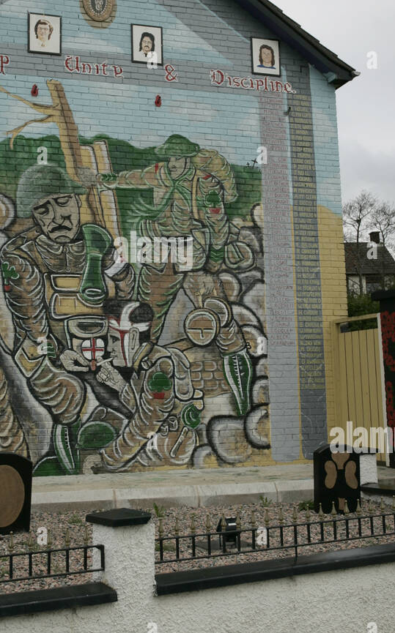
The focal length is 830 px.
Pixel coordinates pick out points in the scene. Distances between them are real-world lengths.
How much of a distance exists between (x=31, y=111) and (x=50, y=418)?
4840 mm

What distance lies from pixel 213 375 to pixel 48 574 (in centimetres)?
776

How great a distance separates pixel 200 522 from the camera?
9128 mm

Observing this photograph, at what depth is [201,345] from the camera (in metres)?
13.7

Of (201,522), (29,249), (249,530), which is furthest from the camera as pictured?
(29,249)

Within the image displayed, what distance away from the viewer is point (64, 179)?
1312cm

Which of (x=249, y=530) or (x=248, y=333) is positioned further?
(x=248, y=333)

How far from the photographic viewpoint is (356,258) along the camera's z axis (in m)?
44.1

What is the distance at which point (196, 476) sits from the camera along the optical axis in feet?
41.4

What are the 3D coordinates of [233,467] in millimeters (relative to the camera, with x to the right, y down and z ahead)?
(571, 2433, 13556)

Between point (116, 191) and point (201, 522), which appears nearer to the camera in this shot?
point (201, 522)

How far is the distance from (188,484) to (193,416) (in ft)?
8.99

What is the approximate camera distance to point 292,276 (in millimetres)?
14333

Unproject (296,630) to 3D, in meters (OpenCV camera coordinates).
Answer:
(0.80, 2.54, 6.91)

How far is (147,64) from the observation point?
45.3 ft

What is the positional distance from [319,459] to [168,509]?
6.08 ft

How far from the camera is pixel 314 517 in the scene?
951 centimetres

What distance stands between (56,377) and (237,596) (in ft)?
22.2

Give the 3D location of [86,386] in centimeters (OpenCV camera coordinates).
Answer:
(-173, 109, 1296)

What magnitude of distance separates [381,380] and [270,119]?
4.85 metres

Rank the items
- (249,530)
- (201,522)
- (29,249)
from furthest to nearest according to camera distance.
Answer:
(29,249) > (201,522) > (249,530)

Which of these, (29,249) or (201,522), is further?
(29,249)

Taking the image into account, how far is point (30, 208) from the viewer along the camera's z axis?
42.4 feet
